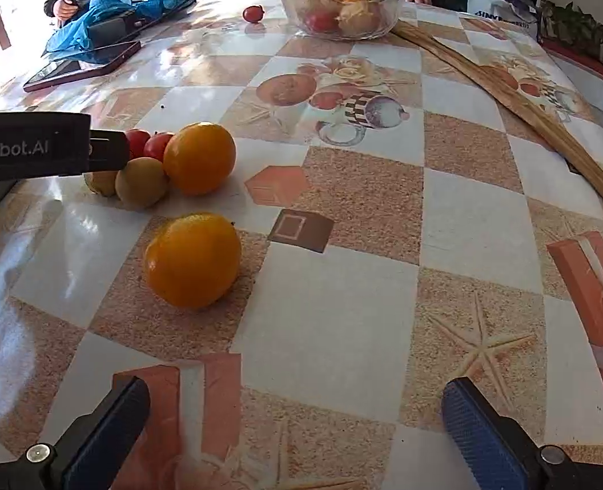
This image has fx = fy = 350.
> Distance between pixel (281, 108) and pixel (57, 149) please
Measure in cm.
15.4
> Distance between pixel (451, 89) and pixel (351, 335) please
Measure in cm.
22.0
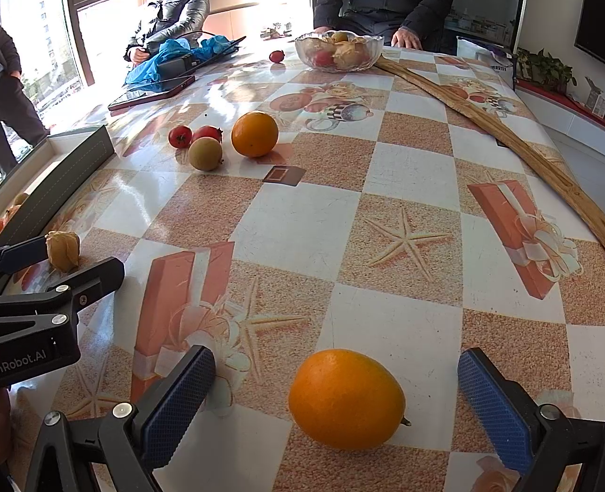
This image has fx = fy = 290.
> Distance between pixel (364, 287) and pixel (108, 144) please
Measure in cm.
29.8
> Distance between pixel (101, 210) and pixel (440, 422) please
Measure in cm.
25.9
